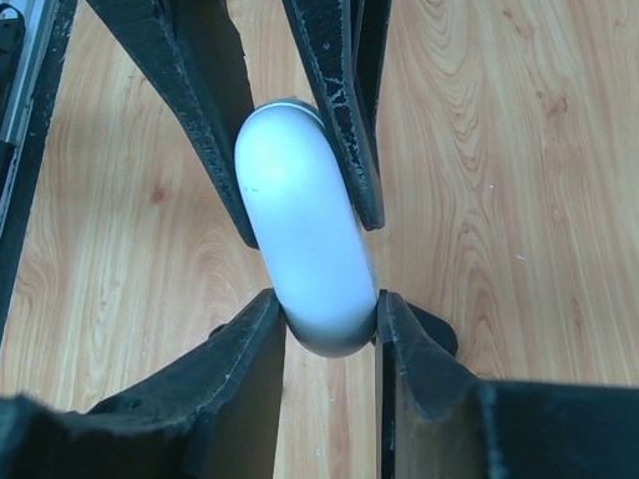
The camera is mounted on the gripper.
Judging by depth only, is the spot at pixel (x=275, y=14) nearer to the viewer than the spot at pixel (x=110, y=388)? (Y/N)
N

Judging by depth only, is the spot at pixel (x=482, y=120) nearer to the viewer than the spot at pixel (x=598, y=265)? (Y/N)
N

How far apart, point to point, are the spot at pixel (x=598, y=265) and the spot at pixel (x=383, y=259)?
16.2 centimeters

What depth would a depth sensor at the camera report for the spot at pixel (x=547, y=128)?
44.4 centimeters

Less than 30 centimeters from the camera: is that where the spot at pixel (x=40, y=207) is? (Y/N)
N

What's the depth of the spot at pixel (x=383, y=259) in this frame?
41.6 centimeters

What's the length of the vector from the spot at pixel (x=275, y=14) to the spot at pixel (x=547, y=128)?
28.5 centimeters

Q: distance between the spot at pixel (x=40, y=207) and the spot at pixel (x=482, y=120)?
39.3 centimeters

